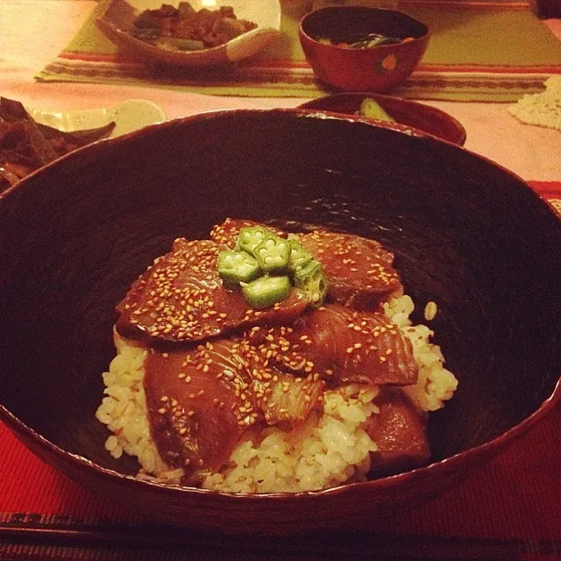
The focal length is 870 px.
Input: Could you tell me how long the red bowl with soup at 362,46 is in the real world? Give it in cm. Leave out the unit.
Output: 11.5
